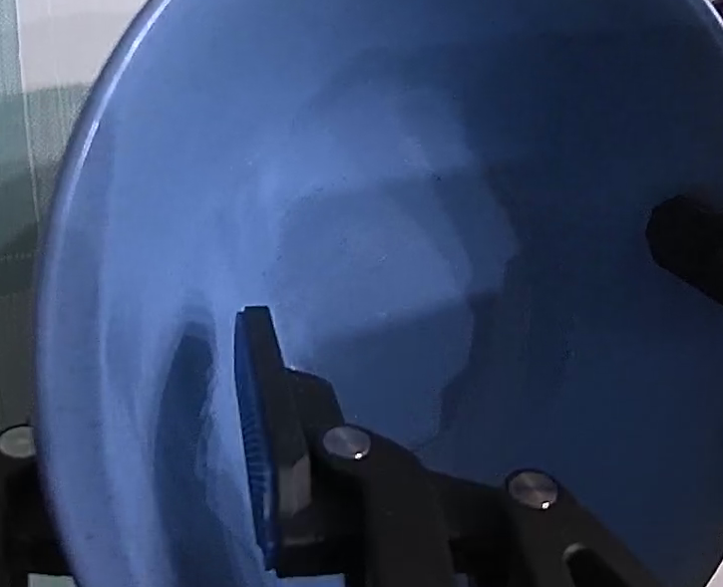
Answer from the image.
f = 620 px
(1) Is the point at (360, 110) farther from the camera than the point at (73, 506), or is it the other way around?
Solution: the point at (360, 110)
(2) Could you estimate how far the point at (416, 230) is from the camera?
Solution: 0.169 metres
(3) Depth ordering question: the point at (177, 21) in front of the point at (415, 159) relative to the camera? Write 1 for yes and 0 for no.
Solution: 1
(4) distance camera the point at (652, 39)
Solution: 0.129 metres
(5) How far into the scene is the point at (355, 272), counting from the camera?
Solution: 0.163 metres
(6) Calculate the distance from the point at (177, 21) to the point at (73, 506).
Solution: 0.068 metres
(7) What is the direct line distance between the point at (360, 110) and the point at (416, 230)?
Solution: 0.039 metres
